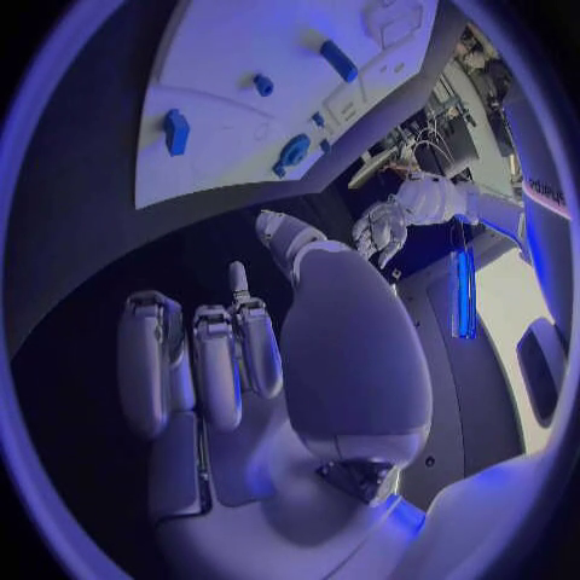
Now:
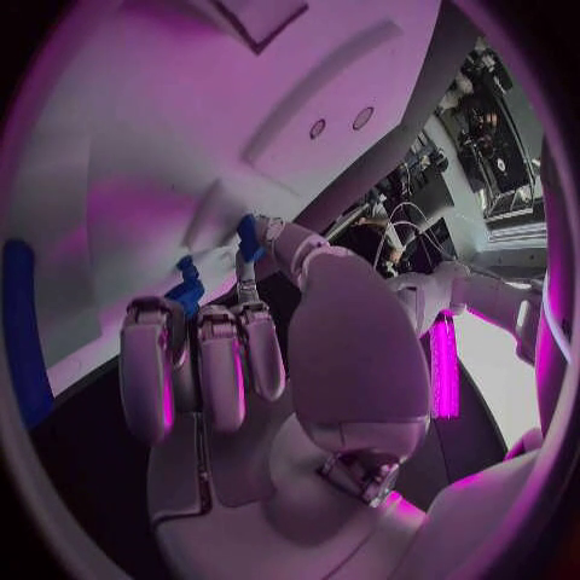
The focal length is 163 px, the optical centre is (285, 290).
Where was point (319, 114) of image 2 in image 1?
[384, 64]
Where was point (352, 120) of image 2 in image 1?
[395, 68]
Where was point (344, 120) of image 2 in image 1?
[392, 67]
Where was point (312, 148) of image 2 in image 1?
[378, 77]
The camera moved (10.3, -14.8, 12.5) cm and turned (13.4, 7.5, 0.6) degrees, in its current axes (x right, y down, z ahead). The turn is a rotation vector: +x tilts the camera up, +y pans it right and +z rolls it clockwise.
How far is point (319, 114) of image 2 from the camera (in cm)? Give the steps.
In image 1: (384, 64)
Lens distortion: too large to triangulate
Estimated depth: about 7.6 cm
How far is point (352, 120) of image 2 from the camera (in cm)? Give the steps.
In image 1: (395, 68)
Lens distortion: too large to triangulate
Estimated depth: about 9.3 cm
